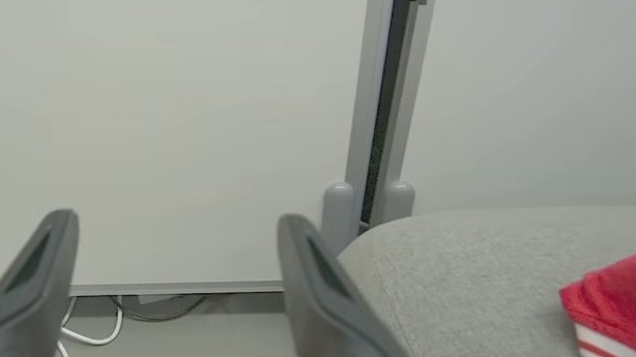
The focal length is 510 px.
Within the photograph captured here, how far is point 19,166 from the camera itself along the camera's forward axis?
0.594 m

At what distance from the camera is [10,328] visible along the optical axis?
6.5 cm

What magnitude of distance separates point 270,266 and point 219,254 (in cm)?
8.0

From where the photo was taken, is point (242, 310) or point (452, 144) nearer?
point (452, 144)

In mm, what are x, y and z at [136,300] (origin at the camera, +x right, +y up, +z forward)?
(-294, -202, 787)

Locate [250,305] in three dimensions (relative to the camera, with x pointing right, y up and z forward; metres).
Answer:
(-0.109, -0.209, 0.822)

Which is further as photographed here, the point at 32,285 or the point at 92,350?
the point at 92,350

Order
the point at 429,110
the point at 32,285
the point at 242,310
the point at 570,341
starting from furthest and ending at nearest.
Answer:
the point at 242,310
the point at 429,110
the point at 570,341
the point at 32,285

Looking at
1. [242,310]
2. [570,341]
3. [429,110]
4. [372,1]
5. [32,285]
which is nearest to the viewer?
[32,285]

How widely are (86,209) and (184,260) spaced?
6.35 inches

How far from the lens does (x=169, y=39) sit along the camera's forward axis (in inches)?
22.63

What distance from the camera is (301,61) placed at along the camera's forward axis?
2.053ft

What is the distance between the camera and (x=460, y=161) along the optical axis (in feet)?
2.417

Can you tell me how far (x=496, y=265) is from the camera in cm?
36.3

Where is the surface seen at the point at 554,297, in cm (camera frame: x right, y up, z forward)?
(13.2, -6.9, 32.8)

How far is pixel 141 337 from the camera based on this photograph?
0.721 metres

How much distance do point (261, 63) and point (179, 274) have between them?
0.328 m

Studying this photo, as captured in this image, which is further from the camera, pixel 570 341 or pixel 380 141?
pixel 380 141

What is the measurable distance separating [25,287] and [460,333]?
0.276 metres

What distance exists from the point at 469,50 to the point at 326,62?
168 mm

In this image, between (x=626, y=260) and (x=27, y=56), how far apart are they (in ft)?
1.897

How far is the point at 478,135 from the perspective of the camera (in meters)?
0.722

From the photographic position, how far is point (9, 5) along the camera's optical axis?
20.20 inches
